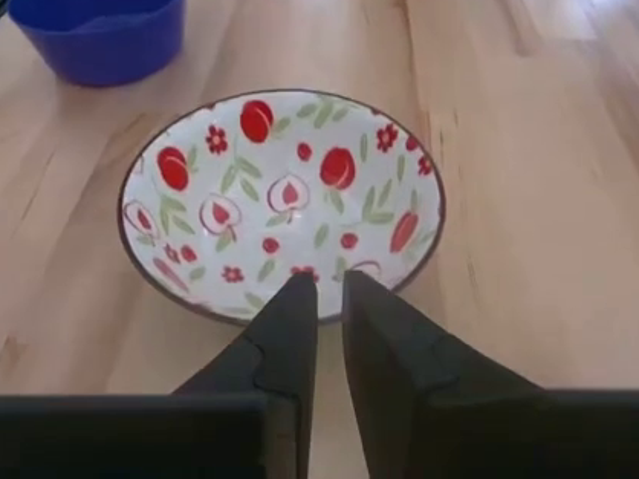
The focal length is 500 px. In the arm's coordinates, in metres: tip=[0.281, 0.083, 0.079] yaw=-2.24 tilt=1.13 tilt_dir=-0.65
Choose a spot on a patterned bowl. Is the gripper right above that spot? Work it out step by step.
Patterned bowl: pixel (283, 185)
Where the gripper would land: (328, 445)
Gap right in the image ~ -0.016 m
Gap up in the image ~ 0.110 m
Image right, in the arm's axes = (cos(yaw), sin(yaw)) = (cos(-2.24), sin(-2.24)) = (-0.620, -0.784)
Image up, in the arm's axes = (-sin(yaw), cos(yaw)) = (0.784, -0.620)
Move = gap right * image right + gap up * image up = -0.016 * (-0.620, -0.784) + 0.110 * (0.784, -0.620) = (0.096, -0.056) m
Goal = tip + move = (0.281, 0.083) + (0.096, -0.056) = (0.377, 0.027) m
Distance to move = sqrt(0.096**2 + (-0.056)**2) = 0.111 m
Lined up (within 0.02 m)? 0.111 >= 0.02, so no
